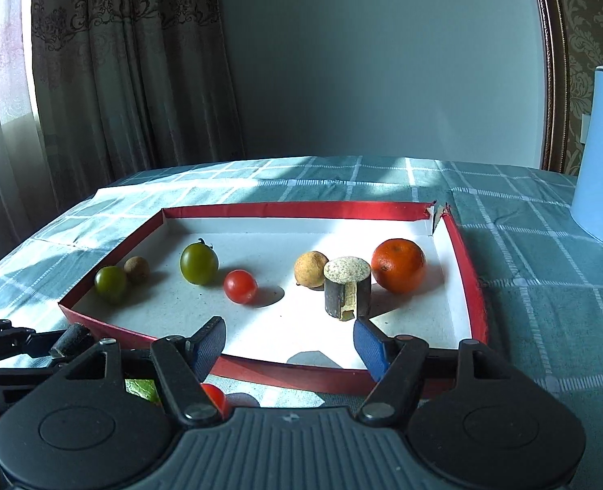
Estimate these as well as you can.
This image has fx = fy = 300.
Depth of the red tomato located at (240, 286) from the viewer, in centimeters? Number only. Answer: 22.4
In terms of distance to the camera, which is greater: the red-walled box located at (293, 210) or point (442, 150)? Answer: point (442, 150)
Pick the nearer of point (170, 71) and point (129, 116). Answer: point (129, 116)
Give the depth of point (413, 376) relative to the camera. [centimeters] Number only. Answer: 7.0
what is distance of point (96, 35) to the camera
[centimeters] Number only. Answer: 59.7
